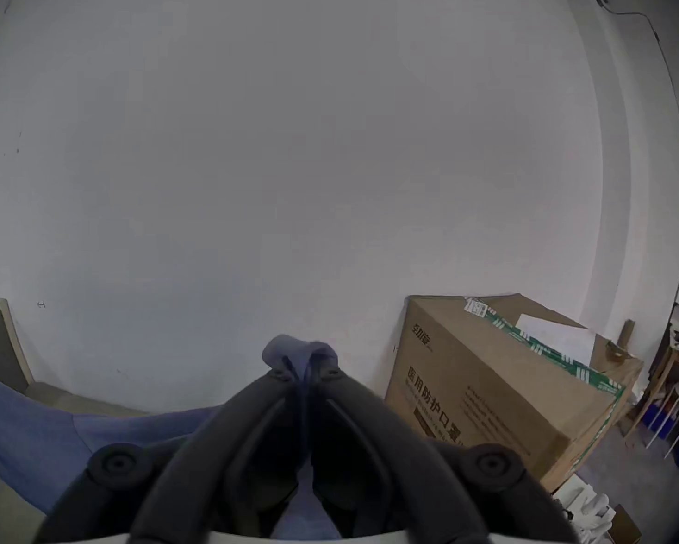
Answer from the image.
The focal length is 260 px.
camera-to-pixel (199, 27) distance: 41.5 centimeters
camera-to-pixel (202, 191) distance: 56.0 centimeters
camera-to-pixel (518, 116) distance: 70.4 centimeters
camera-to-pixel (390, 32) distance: 53.6 centimeters
